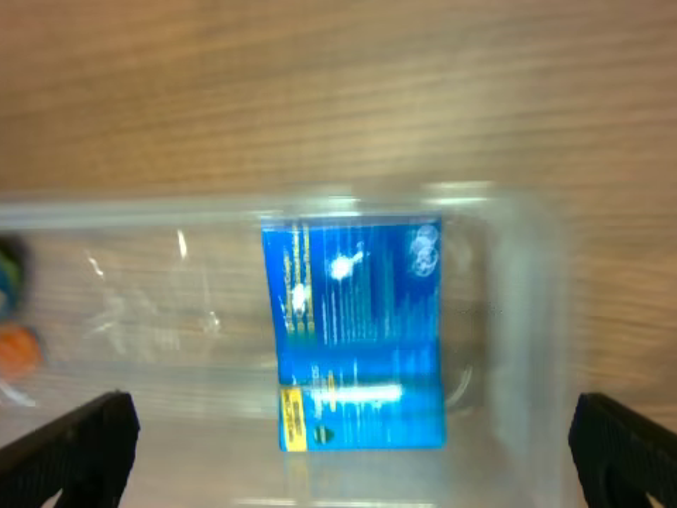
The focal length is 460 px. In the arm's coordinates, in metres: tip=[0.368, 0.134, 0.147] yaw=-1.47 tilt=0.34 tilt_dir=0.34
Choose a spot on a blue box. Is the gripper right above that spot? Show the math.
Blue box: at (353, 268)
Where the gripper would land: (369, 304)
Offset right in the image ≈ -0.007 m
Offset up in the image ≈ 0.016 m
Image right, in the arm's axes = (cos(yaw), sin(yaw)) = (cos(-1.47), sin(-1.47)) = (0.101, -0.995)
Image up, in the arm's axes = (-sin(yaw), cos(yaw)) = (0.995, 0.101)
Move = offset right × image right + offset up × image up = -0.007 × (0.101, -0.995) + 0.016 × (0.995, 0.101) = (0.015, 0.009) m
Goal = tip + move = (0.368, 0.134) + (0.015, 0.009) = (0.383, 0.143) m
Distance to move = √(0.015² + 0.009²) = 0.017 m
Lined up (within 0.02 m)? 0.017 < 0.02, so yes
